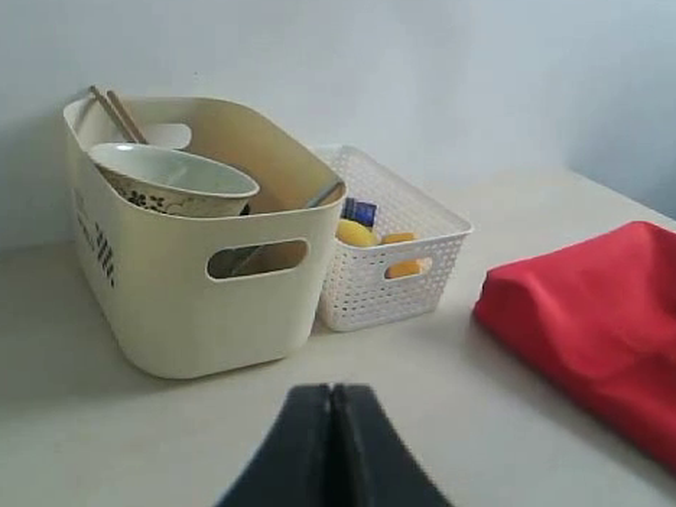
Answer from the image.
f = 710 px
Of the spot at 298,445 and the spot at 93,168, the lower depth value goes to the spot at 298,445.
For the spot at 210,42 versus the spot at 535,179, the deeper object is the spot at 535,179.
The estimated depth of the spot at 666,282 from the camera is 706 millimetres.
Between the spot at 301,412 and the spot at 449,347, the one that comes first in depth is the spot at 301,412.
